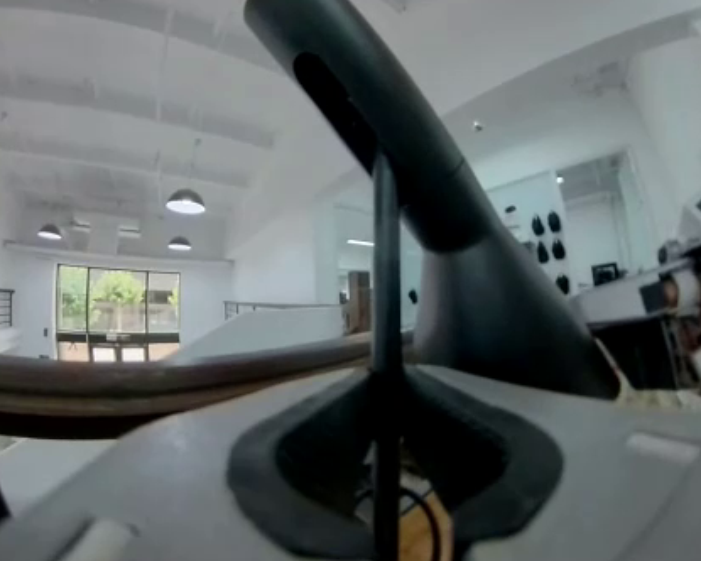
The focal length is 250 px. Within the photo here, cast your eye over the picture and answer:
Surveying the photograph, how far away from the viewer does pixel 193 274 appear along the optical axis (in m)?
6.256

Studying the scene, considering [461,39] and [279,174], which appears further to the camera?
[279,174]

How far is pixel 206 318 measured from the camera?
6338mm

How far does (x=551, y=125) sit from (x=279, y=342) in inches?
163.74

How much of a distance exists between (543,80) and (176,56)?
3944 millimetres

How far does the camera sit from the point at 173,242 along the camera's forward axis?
18.304 feet

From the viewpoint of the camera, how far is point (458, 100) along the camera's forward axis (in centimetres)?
139.3

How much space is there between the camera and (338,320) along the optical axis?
7.690ft

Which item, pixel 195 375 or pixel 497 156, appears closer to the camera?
pixel 195 375

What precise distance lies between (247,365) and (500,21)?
2.322 meters

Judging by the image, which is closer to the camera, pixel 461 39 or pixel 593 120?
pixel 461 39

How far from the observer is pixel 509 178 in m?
3.037

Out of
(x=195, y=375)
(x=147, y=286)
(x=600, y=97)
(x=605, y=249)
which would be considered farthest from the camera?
(x=147, y=286)

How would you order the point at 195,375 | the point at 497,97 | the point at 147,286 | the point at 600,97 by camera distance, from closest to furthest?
the point at 195,375
the point at 497,97
the point at 600,97
the point at 147,286

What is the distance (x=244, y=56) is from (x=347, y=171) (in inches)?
83.94

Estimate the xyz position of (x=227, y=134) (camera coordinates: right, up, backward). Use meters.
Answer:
(-2.113, 2.346, -3.641)

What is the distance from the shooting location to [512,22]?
0.970 meters

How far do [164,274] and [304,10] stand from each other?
7.444m

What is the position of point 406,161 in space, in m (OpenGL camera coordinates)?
(0.025, 0.054, -0.105)

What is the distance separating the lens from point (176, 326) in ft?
19.454

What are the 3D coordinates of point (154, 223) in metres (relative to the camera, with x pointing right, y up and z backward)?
(-4.888, 1.239, -5.501)

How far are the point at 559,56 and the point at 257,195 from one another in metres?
4.962

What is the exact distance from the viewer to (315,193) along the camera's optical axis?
2972mm
